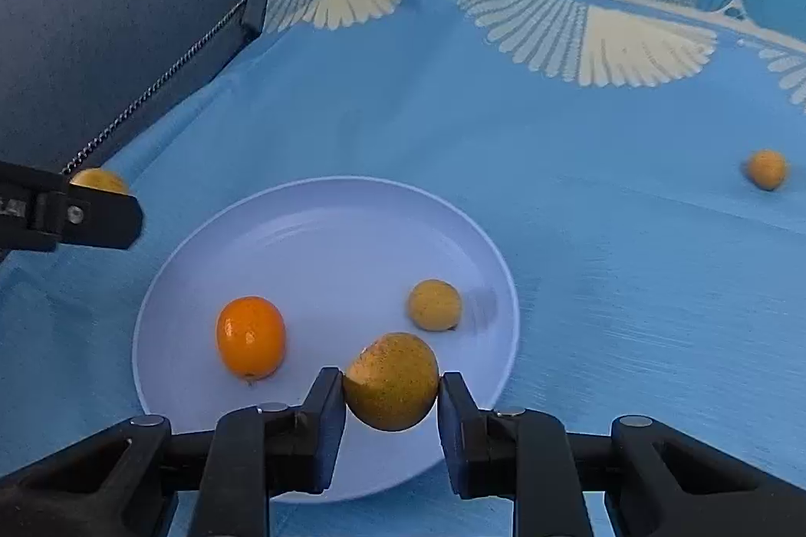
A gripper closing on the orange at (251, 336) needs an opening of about 1.4 in.
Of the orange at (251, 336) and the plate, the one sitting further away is the plate.
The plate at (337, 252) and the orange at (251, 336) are 3.1 in apart.
